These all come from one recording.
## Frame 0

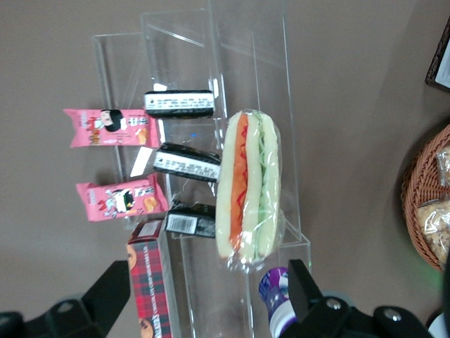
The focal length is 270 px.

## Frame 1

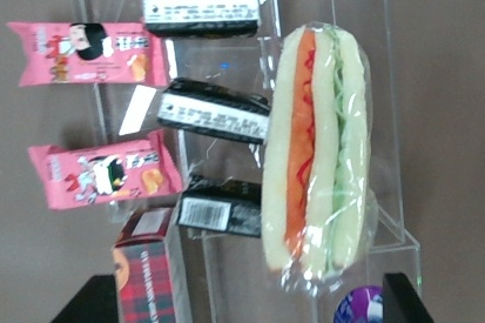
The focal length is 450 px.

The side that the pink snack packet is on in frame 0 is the left.
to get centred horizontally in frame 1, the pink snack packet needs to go right.
